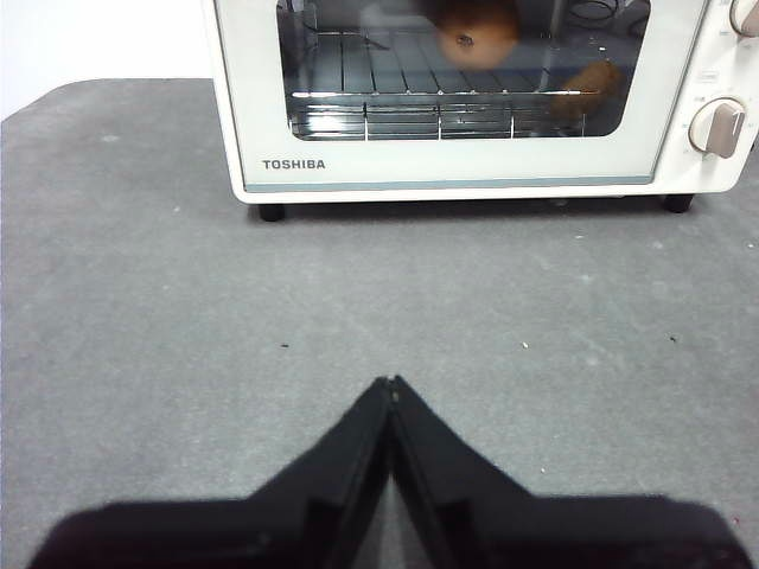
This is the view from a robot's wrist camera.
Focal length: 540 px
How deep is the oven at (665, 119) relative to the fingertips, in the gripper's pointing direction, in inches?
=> Estimated 10.9 inches.
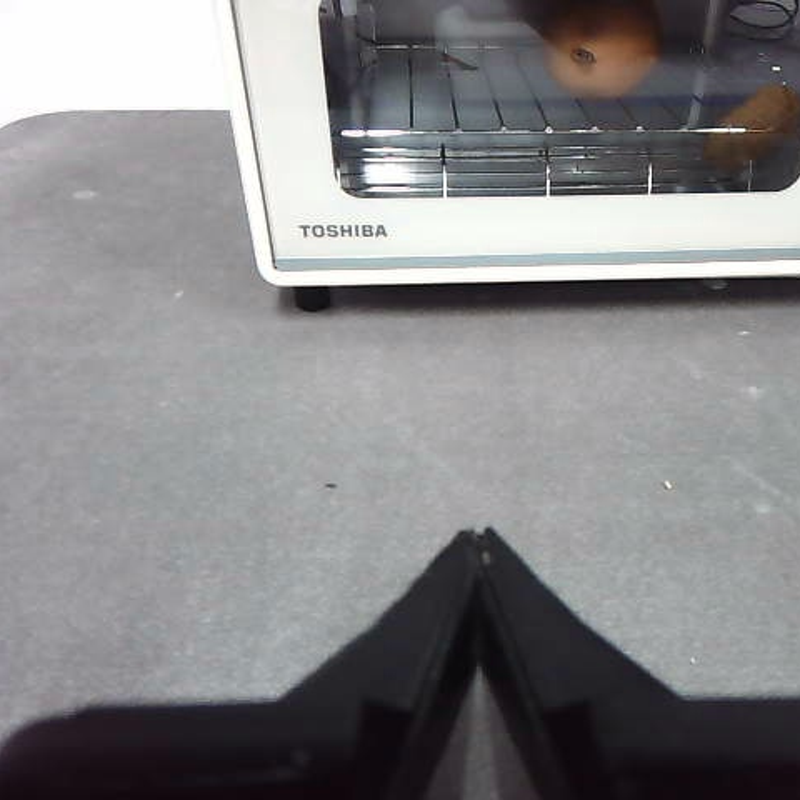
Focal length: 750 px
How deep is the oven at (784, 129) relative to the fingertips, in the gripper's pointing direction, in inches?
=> Estimated 10.8 inches.
